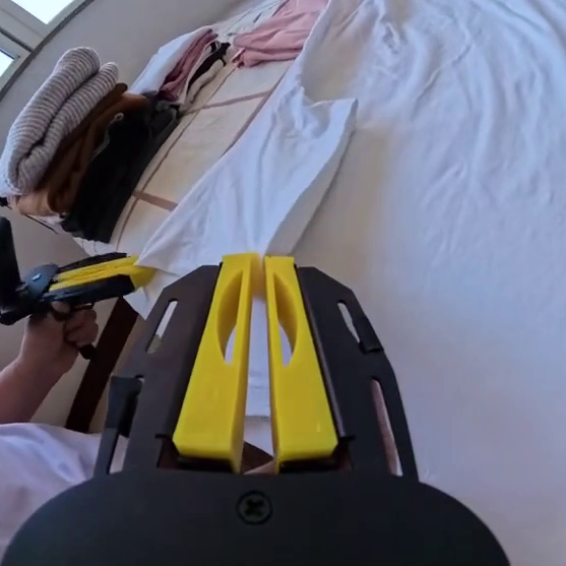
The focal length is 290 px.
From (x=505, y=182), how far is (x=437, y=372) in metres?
0.14

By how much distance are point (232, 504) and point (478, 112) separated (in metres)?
0.29

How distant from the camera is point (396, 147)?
0.707 feet

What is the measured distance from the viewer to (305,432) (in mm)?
62

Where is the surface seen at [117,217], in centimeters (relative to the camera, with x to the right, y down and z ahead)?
(-33.2, -13.5, 51.0)

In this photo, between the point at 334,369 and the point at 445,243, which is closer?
the point at 334,369

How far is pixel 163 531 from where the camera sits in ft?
0.12

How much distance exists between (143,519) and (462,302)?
18.0 cm

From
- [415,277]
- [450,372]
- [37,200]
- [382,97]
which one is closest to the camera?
[450,372]

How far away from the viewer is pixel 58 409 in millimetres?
1349

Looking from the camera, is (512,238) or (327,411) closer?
(327,411)

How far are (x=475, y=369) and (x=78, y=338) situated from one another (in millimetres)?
394

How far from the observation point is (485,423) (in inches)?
4.91

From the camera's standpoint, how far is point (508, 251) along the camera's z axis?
146mm

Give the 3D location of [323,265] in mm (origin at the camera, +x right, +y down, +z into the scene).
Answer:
(31, -13, 217)

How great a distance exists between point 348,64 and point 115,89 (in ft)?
1.46

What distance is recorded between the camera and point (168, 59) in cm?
51.7

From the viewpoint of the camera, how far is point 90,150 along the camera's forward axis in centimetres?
43.2

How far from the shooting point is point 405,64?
25.7 centimetres

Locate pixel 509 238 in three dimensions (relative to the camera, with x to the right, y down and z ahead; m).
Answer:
(0.142, -0.029, 0.147)

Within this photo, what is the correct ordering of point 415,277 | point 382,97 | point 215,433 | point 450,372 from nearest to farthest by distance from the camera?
point 215,433
point 450,372
point 415,277
point 382,97

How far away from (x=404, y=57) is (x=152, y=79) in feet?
1.78

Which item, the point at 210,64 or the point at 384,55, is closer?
the point at 384,55
